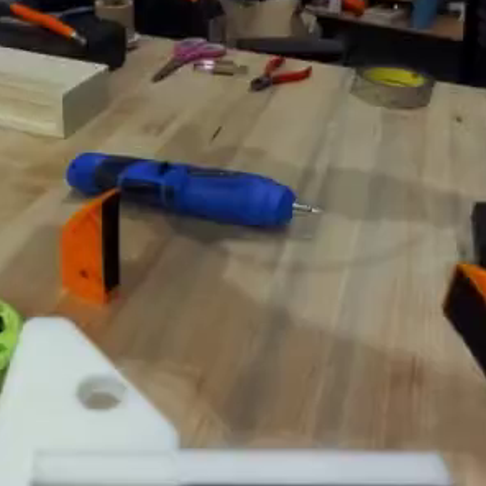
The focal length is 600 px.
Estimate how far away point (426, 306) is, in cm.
44.9
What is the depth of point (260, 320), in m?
0.425
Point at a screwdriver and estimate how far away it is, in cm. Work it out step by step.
Location: (219, 196)
Opposite edges: (66, 173), (318, 209)
Apparent span = sqrt((318 - 66)^2 + (209 - 173)^2) = 255 px
Physical span: about 23.5 cm
Depth = focal length * physical span / apparent span = 600 * 23.5 / 255 = 55.3 cm
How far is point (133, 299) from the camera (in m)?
0.438
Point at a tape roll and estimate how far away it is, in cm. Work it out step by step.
Location: (389, 86)
Opposite edges: (354, 82), (430, 92)
Apparent span = sqrt((430 - 354)^2 + (92 - 82)^2) = 77 px
Physical span: about 10.1 cm
Depth = focal length * physical span / apparent span = 600 * 10.1 / 77 = 78.7 cm
